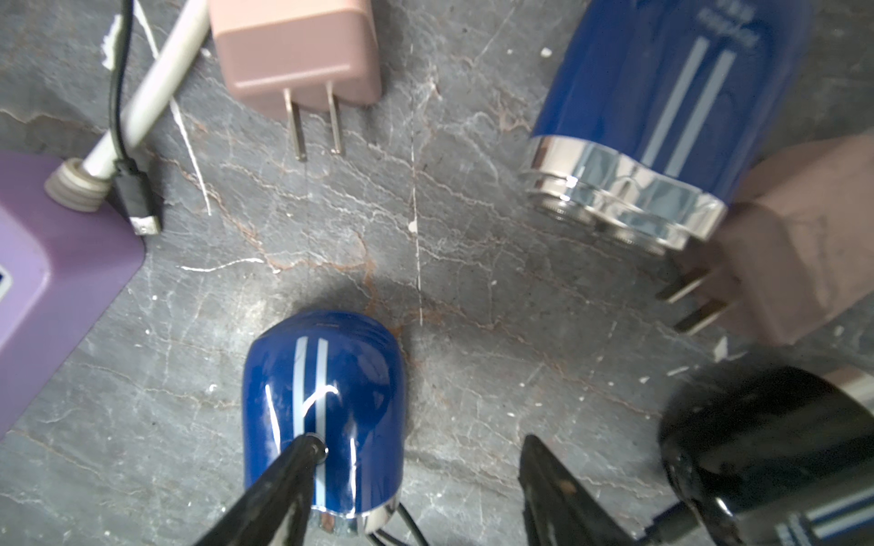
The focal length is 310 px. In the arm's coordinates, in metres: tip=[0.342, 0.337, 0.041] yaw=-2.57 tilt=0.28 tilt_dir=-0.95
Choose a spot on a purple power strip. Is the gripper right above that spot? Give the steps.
Purple power strip: at (71, 256)
Going straight down, the gripper lands at: (424, 391)
Gap right in the image ≈ -0.108 m
Gap up in the image ≈ 0.053 m
Image right, in the arm's axes = (cos(yaw), sin(yaw)) = (cos(-2.57), sin(-2.57)) = (-0.841, -0.541)
Image up, in the arm's axes = (-sin(yaw), cos(yaw)) = (0.541, -0.841)
Move = gap right × image right + gap up × image up = -0.108 × (-0.841, -0.541) + 0.053 × (0.541, -0.841) = (0.120, 0.014) m
Goal = tip + move = (0.342, 0.337) + (0.120, 0.014) = (0.462, 0.351) m
Length of the move = √(0.120² + 0.014²) = 0.121 m
Lined up (within 0.02 m)? 0.121 ≥ 0.02, so no
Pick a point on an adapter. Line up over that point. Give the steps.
Adapter: at (298, 55)
Going straight down, the gripper lands at: (424, 391)
Gap right in the image ≈ -0.033 m
Gap up in the image ≈ 0.103 m
Image right, in the arm's axes = (cos(yaw), sin(yaw)) = (cos(-2.57), sin(-2.57)) = (-0.841, -0.541)
Image up, in the arm's axes = (-sin(yaw), cos(yaw)) = (0.541, -0.841)
Move = gap right × image right + gap up × image up = -0.033 × (-0.841, -0.541) + 0.103 × (0.541, -0.841) = (0.083, -0.069) m
Goal = tip + move = (0.342, 0.337) + (0.083, -0.069) = (0.425, 0.268) m
Length of the move = √(0.083² + (-0.069)²) = 0.108 m
Lined up before moving (within 0.02 m)? 0.108 ≥ 0.02, so no
